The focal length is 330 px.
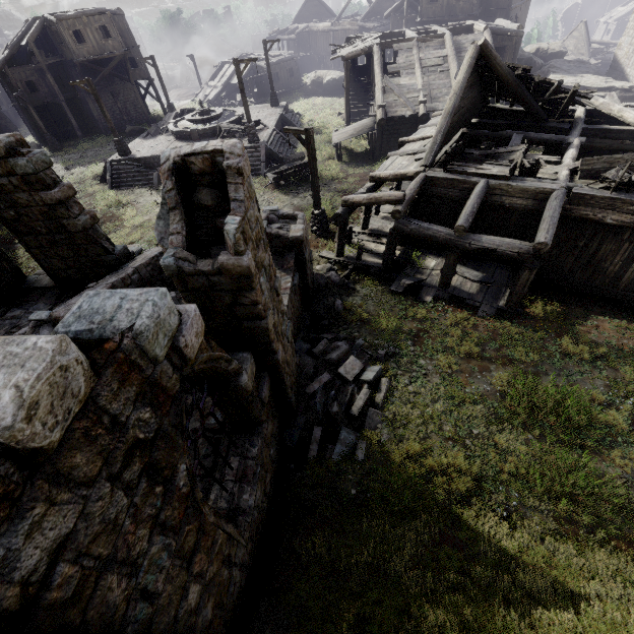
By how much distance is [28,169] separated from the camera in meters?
9.17

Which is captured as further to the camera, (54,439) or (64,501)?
(64,501)

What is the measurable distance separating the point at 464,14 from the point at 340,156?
18584 millimetres

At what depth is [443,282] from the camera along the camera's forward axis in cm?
1194

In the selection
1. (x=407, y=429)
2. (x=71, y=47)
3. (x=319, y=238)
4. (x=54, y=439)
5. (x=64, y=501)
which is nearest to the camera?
(x=54, y=439)

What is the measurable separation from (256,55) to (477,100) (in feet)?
129

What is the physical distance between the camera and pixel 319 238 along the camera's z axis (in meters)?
16.2

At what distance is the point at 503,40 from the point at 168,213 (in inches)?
1093

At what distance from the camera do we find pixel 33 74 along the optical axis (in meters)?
31.2

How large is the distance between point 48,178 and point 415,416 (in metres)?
12.4

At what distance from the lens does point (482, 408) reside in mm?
8006

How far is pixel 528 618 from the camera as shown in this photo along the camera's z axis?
4.02 m

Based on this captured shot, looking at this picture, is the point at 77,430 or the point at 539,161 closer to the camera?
the point at 77,430

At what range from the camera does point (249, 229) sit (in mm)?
4914

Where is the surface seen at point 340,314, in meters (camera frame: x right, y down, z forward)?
(0.87, -0.09, 11.75)

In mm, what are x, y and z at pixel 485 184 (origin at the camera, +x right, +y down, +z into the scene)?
(5777, -4552, 11151)

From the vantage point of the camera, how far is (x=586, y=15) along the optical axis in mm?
63388

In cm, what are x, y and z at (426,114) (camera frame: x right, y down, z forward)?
(671, -1243, 1993)

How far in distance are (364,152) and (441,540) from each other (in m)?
23.6

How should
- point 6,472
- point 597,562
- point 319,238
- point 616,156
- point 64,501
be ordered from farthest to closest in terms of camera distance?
point 319,238 > point 616,156 > point 597,562 > point 64,501 > point 6,472

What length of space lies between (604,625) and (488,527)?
196 cm

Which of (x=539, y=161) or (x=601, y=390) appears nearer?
(x=601, y=390)

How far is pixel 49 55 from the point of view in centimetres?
3154
